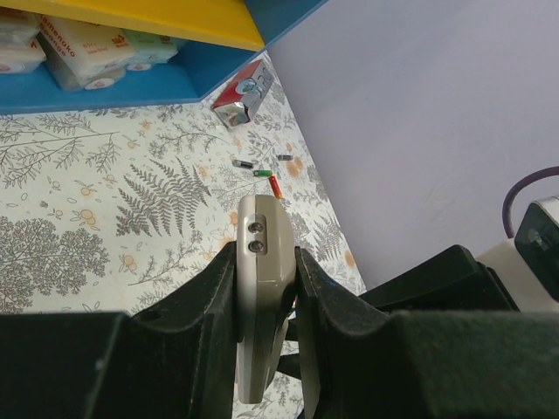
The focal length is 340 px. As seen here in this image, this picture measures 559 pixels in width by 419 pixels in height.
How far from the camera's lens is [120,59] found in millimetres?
346

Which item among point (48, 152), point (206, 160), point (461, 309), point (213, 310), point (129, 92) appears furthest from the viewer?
point (206, 160)

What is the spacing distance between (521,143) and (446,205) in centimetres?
17.0

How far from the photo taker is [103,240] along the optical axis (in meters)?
0.330

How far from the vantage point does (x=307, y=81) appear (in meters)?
0.812

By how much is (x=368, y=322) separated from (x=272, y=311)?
0.047 m

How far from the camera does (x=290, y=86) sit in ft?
2.750

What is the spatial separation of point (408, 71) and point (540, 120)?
0.828ft

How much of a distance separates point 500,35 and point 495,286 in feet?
2.055

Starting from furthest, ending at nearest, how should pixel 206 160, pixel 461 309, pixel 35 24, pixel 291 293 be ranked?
pixel 206 160 > pixel 35 24 > pixel 461 309 > pixel 291 293

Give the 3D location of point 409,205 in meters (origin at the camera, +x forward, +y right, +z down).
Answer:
(0.741, 0.296, -0.015)

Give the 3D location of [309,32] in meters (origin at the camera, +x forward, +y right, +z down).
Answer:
(0.791, 0.086, -0.418)

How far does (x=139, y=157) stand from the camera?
0.400 meters

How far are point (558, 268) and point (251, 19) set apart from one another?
1.371 feet

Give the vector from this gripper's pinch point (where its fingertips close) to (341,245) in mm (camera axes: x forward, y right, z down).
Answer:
(598, 152, 54)

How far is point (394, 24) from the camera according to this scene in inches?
27.35

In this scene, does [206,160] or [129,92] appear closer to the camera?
[129,92]

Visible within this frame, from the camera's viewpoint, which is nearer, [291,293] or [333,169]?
[291,293]

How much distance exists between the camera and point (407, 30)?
0.684 m

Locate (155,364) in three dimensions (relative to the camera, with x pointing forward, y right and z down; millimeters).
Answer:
(48, -16, 21)

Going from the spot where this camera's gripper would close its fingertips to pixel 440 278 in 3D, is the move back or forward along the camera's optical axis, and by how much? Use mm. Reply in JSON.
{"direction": "forward", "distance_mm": 44}

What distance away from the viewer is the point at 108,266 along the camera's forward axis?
326mm

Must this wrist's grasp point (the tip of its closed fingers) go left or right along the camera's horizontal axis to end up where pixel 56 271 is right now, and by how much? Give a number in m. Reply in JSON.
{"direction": "left", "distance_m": 0.183}

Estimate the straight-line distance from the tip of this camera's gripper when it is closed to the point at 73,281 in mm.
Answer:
230

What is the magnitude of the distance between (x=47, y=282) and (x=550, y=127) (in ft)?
2.527

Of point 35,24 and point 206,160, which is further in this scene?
point 206,160

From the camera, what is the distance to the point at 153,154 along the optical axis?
1.372 ft
